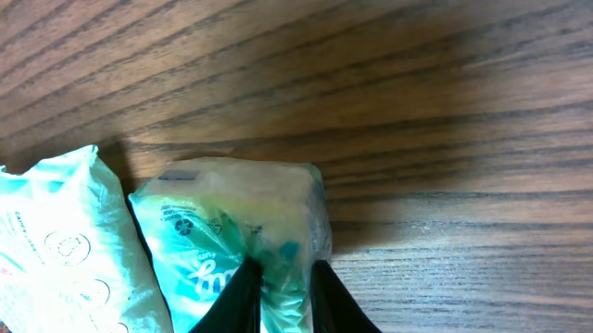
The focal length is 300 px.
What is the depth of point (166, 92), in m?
0.09
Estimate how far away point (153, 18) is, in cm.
8.6
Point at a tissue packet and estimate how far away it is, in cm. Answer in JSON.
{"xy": [225, 209], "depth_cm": 8.2}
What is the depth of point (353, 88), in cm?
7.9
